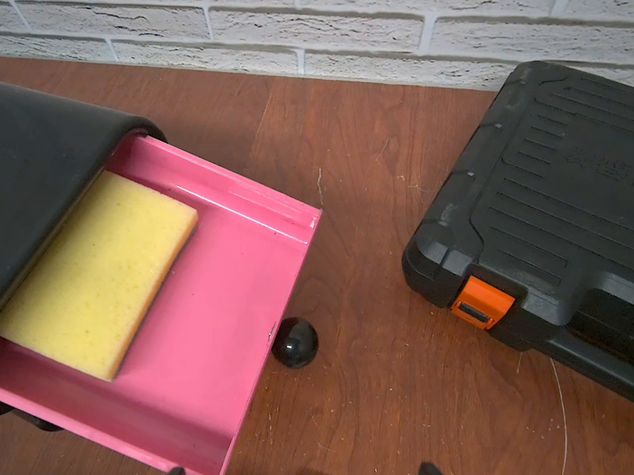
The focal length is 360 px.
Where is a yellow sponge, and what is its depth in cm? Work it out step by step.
Location: (71, 314)
Edge pixels: (49, 356), (140, 185)
Size in the image = √((140 − 49)² + (356 − 185)²) = 194 px
Physical size ≈ 11.1 cm
Distance = focal length × physical size ÷ size in the image = 360 × 11.1 ÷ 194 = 20.6 cm
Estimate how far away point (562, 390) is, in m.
0.31
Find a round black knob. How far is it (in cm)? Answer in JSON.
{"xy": [295, 345], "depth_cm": 27.7}
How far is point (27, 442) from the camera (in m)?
0.32
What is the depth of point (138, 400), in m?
0.21
